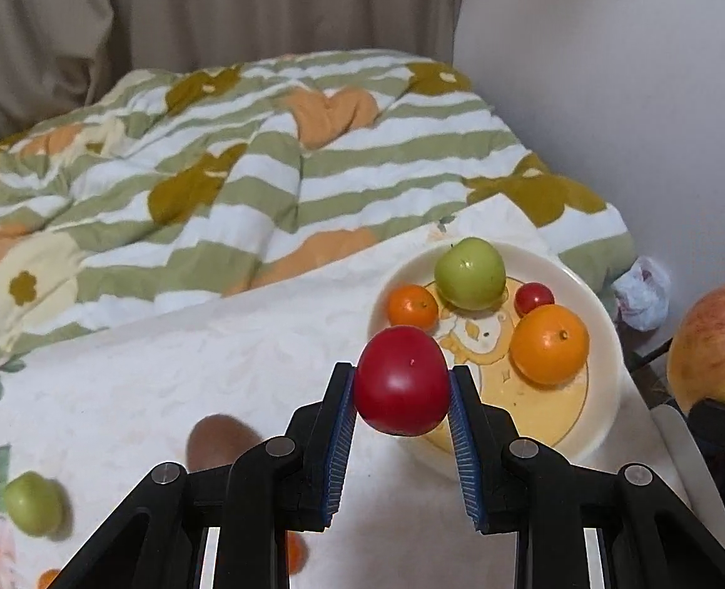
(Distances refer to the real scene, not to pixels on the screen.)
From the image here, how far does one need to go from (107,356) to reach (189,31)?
118.3cm

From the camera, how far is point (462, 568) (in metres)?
0.198

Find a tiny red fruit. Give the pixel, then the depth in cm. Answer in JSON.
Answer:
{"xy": [534, 298], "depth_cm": 28.2}

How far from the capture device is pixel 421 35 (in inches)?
46.32

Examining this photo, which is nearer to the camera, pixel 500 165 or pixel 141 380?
pixel 141 380

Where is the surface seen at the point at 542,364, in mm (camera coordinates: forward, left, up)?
(239, -121, -49)

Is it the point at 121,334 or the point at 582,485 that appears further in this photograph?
the point at 121,334

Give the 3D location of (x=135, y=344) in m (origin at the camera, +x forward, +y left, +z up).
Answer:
(0.287, 0.195, -0.044)

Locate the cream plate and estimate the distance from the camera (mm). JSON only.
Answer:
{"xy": [600, 332], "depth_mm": 266}

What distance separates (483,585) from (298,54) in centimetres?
130.5

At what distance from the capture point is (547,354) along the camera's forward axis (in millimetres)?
235

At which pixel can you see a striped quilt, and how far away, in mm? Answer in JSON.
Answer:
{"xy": [206, 157], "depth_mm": 683}

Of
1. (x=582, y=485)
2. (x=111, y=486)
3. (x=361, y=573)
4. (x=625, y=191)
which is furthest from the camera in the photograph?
(x=625, y=191)

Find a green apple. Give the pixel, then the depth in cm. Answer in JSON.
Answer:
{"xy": [470, 273], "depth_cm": 27.1}

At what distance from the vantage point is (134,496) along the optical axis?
0.059 metres

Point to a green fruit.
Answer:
(32, 503)

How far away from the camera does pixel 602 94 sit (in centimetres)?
63.3

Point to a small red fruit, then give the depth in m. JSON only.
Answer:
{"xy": [403, 379], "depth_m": 0.103}

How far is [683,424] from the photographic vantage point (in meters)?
0.203

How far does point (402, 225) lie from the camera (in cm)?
55.1

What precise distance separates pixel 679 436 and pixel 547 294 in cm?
16.5

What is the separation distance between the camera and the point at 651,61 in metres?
0.477

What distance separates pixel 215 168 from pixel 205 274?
0.909 ft
